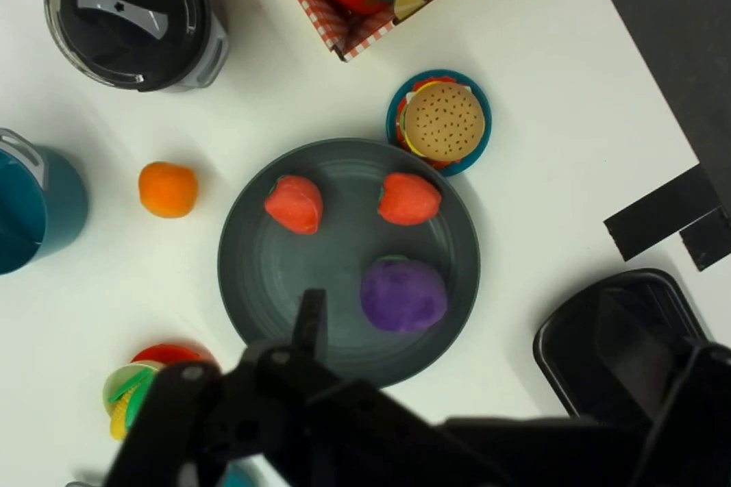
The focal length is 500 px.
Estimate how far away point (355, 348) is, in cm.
52.6
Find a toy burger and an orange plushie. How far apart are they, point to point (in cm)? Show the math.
Toy burger: at (443, 122), depth: about 42.6 cm
Orange plushie: at (168, 190), depth: about 45.2 cm
Offset across the image: about 25.0 cm
Depth offset = 45.2 - 42.6 = 2.6 cm
Straight-line distance = sqrt(offset across the image^2 + depth offset^2) = sqrt(25.0^2 + 2.6^2) = 25.1 cm
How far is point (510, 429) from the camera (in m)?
0.094
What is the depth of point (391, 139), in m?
0.485
